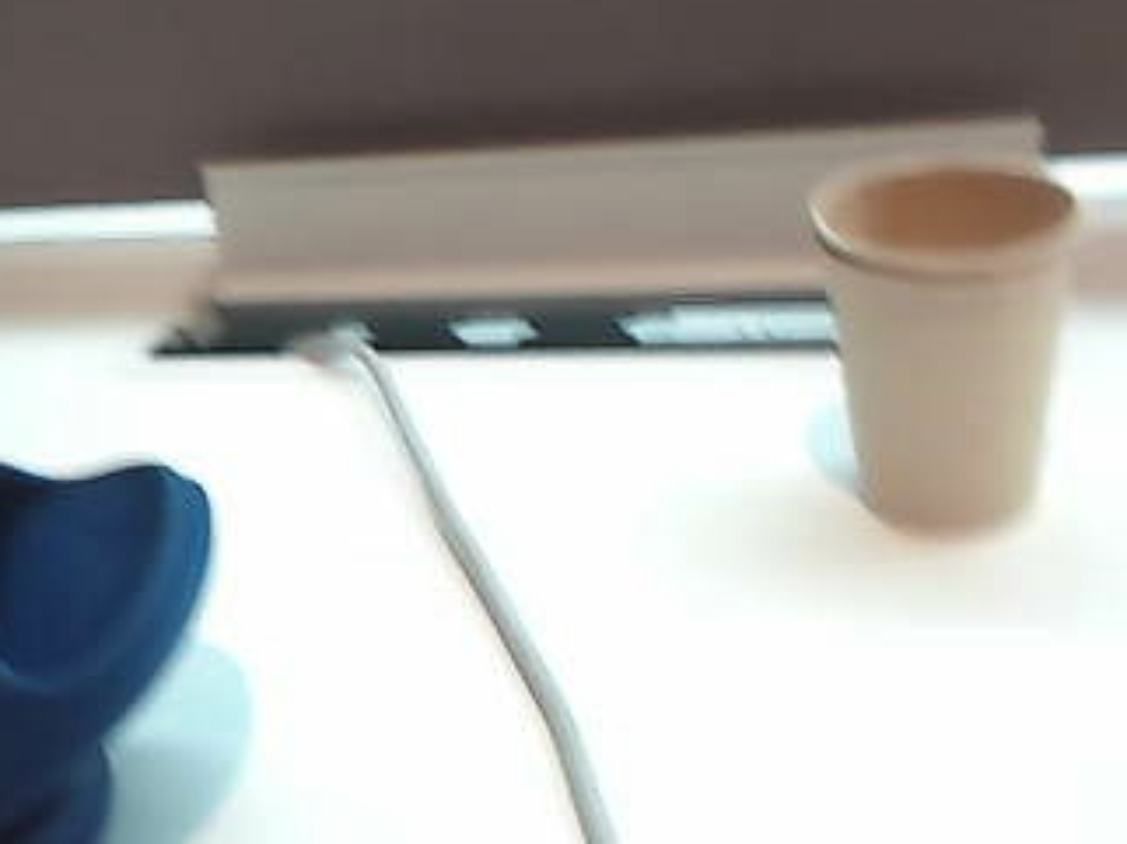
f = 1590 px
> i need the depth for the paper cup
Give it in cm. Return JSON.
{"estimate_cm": 47.9}
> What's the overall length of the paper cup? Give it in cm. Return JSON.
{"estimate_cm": 11.3}
